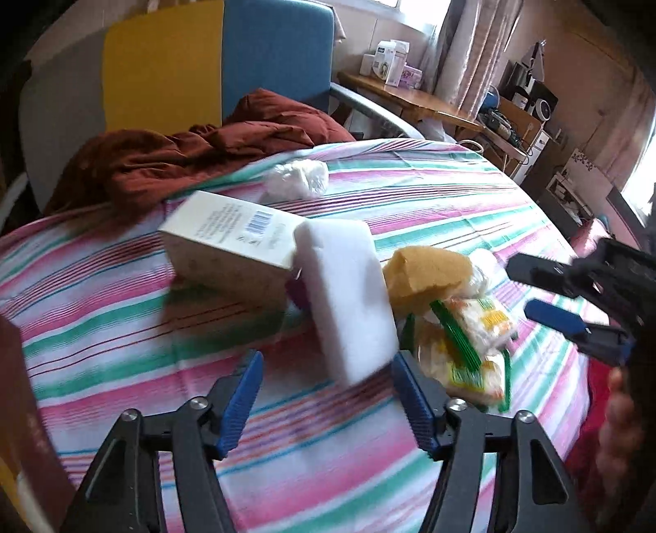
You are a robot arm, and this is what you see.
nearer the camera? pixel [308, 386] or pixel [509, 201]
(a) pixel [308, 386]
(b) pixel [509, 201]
a

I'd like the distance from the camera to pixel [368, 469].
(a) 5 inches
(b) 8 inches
a

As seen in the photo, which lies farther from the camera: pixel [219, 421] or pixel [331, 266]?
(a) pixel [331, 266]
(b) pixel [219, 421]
a

